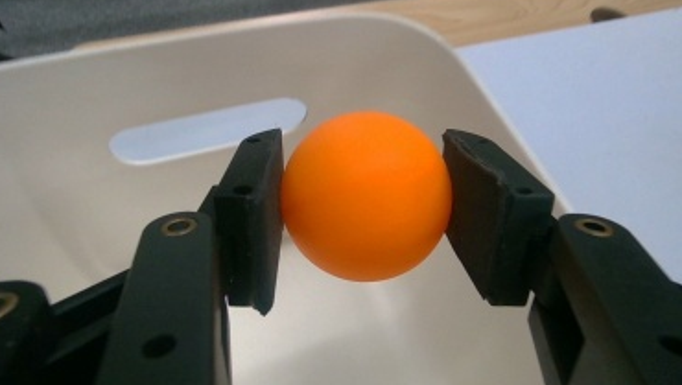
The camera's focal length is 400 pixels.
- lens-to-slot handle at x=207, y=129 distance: 289 mm
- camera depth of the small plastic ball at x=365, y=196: 91 mm
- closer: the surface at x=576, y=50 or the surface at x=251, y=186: the surface at x=251, y=186
